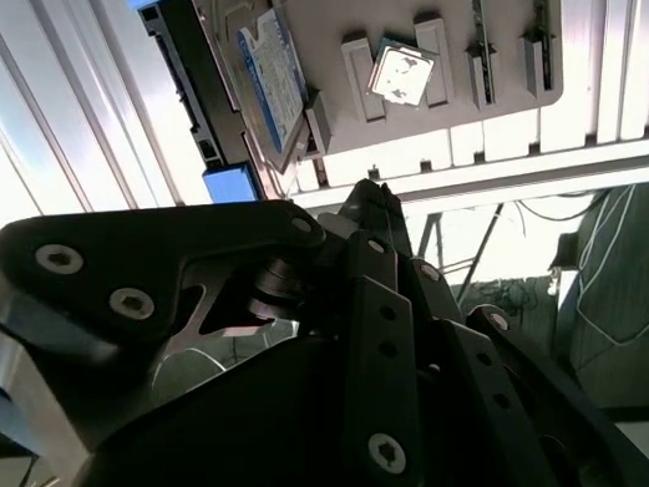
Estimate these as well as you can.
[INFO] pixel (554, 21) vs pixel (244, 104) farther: pixel (554, 21)
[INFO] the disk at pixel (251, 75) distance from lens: 23 cm
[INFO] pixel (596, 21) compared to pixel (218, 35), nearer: pixel (218, 35)
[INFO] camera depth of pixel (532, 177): 37 cm
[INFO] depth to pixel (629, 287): 141 cm
